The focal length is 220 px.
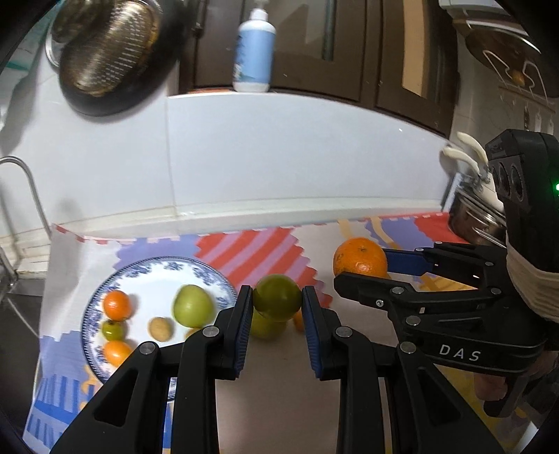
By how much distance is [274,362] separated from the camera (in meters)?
0.199

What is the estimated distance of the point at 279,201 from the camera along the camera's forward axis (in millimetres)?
388

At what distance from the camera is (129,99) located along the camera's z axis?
0.202 meters

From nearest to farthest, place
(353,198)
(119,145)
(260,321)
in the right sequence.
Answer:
(260,321), (119,145), (353,198)

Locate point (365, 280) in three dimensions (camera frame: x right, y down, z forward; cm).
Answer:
(5.6, 2.7, 12.6)

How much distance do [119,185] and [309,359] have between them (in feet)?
1.245

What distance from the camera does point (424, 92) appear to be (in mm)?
377

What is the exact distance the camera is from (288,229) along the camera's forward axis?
1.298ft

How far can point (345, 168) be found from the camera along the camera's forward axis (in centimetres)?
38.3

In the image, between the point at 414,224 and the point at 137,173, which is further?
the point at 414,224

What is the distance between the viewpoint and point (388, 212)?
0.460 m

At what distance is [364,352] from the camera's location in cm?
6.2

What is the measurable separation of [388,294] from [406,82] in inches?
21.42

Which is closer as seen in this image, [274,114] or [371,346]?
[371,346]

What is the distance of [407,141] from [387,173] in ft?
0.306

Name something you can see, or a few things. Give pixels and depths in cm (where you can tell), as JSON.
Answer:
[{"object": "larger green fruit", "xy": [267, 328], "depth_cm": 20.1}, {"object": "small orange", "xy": [299, 321]}, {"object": "small green fruit", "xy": [276, 297], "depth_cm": 10.5}, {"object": "brown fruit", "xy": [161, 328], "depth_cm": 19.2}, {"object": "blue-and-white plate", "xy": [209, 270], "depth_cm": 28.9}, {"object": "green apple", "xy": [193, 305], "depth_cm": 20.2}]

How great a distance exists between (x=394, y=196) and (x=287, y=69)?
1.222ft

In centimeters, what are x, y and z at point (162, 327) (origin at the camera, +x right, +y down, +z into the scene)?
(-12.4, 9.7, 19.4)
